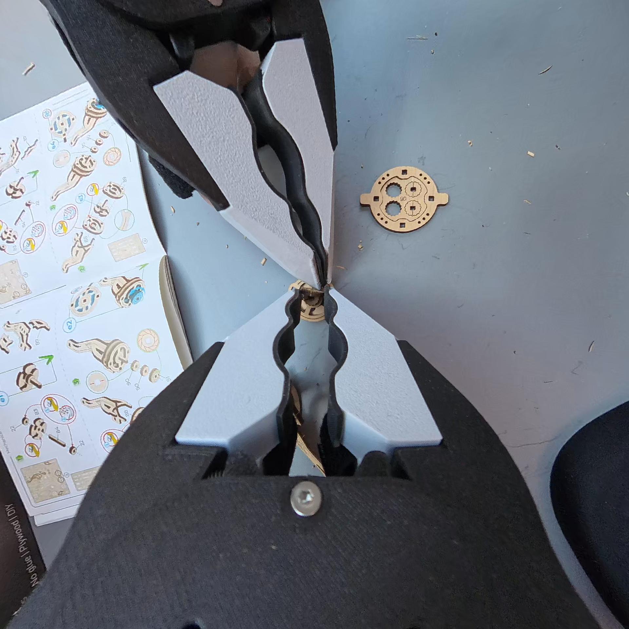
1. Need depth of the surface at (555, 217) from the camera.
approximately 15.5 centimeters
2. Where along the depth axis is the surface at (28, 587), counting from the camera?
approximately 16.8 centimeters
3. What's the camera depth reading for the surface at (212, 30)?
approximately 9.2 centimeters
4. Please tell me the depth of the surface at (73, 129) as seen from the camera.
approximately 19.9 centimeters
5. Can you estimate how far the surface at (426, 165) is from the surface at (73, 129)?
approximately 25.8 centimeters
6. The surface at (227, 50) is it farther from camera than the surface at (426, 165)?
no
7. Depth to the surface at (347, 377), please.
approximately 8.1 centimeters
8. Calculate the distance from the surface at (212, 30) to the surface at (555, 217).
approximately 19.2 centimeters
